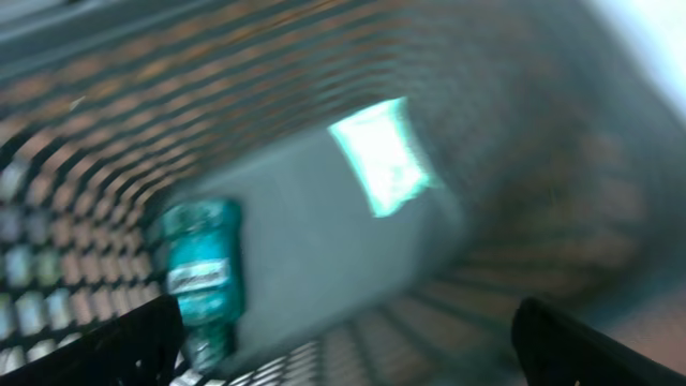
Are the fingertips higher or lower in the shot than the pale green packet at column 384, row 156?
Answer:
lower
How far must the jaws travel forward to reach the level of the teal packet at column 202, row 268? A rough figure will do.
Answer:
about 22 centimetres
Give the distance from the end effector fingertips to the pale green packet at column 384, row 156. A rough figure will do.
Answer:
about 35 centimetres
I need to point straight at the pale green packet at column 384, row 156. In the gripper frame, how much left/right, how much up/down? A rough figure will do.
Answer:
right: 5 centimetres, down: 8 centimetres
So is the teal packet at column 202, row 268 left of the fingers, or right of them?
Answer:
left
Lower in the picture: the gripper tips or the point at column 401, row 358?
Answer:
the point at column 401, row 358
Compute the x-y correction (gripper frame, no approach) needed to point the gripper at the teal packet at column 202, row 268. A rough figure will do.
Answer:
left: 15 centimetres, down: 16 centimetres
